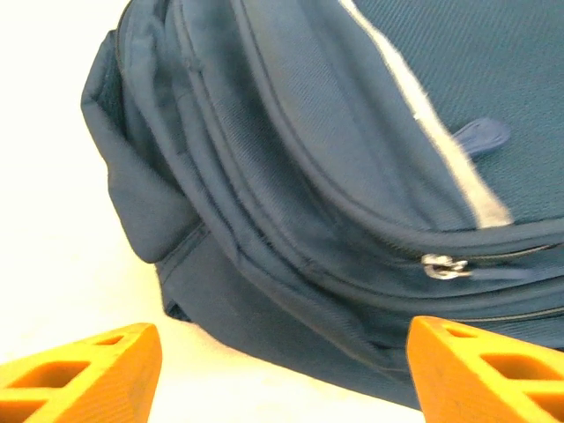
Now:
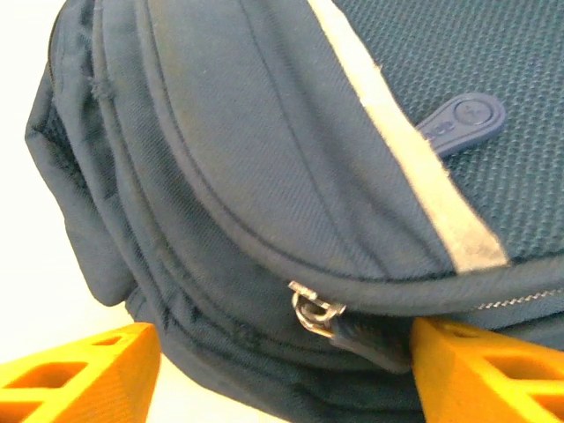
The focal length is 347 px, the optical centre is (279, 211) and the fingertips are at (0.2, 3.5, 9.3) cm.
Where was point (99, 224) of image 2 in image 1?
[157, 184]
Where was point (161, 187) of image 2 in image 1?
[243, 147]
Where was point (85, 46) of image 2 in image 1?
[153, 34]
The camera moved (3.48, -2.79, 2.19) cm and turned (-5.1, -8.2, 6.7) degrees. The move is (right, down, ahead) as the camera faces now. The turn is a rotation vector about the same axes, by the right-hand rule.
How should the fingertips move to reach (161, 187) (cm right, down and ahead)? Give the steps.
In image 1: (243, 147)
Lens distortion: small
Corrected for the turn = (243, 147) rotated by (5.1, 8.2, -6.7) degrees = (283, 117)
Shift in x = 283 - 161 = 122 px
Pixels from centre = 283 - 279 = 4 px
Depth = (focal length * move right - pixels from centre * move ahead) / shift = (347 * 3.48 - 4 * 2.19) / 122 = (1207.56 - 8.76) / 122 = 1198.8 / 122 = 9.8 cm
Right of the camera = (x - centre x) * depth / focal length = (161 - 279) * 9.8 / 347 = -3.3 cm
Down from the camera = (y - centre y) * depth / focal length = (187 - 211) * 9.8 / 347 = -0.7 cm
From the fingertips = (right, down, depth) - fingertips = (-3.3, -0.7, 9.8) - (0.2, 3.5, 9.3) = (-3.5, -4.2, 0.5) cm
Between the fingers? no
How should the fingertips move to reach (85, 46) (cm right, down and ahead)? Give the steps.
In image 1: (153, 34)
Lens distortion: small
Corrected for the turn = (153, 34) rotated by (5.1, 8.2, -6.7) degrees = (181, 16)
Shift in x = 181 - 85 = 96 px
Pixels from centre = 181 - 279 = -98 px
Depth = (focal length * move right - pixels from centre * move ahead) / shift = (347 * 3.48 - (-98) * 2.19) / 96 = (1207.56 - (-214.62)) / 96 = 1422.18 / 96 = 14.8 cm
Right of the camera = (x - centre x) * depth / focal length = (85 - 279) * 14.8 / 347 = -8.3 cm
Down from the camera = (y - centre y) * depth / focal length = (46 - 211) * 14.8 / 347 = -7.0 cm
From the fingertips = (right, down, depth) - fingertips = (-8.3, -7.0, 14.8) - (0.2, 3.5, 9.3) = (-8.5, -10.5, 5.5) cm
Between the fingers? no
